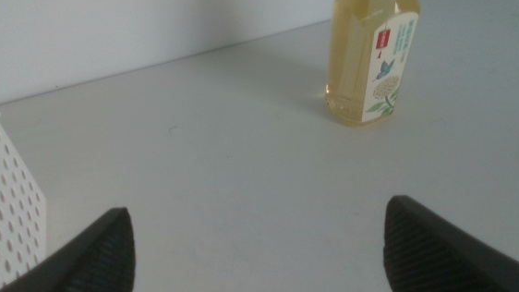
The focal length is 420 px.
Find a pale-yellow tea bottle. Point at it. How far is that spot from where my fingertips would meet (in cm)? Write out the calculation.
Where the fingertips would meet: pixel (262, 234), depth ≈ 11.9 cm
Pale-yellow tea bottle: pixel (376, 9), depth ≈ 33.4 cm
Forward = object depth - fingertip depth = 33.4 - 11.9 = 21.5 cm
Right of the fingertips ≈ 9.8 cm
Down from the fingertips ≈ -12.3 cm
Straight-line distance = √(forward² + right² + down²) = √(21.5² + 9.8² + (-12.3)²) = 26.6 cm
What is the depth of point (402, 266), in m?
0.11
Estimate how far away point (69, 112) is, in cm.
49.4
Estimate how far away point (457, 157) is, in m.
0.40
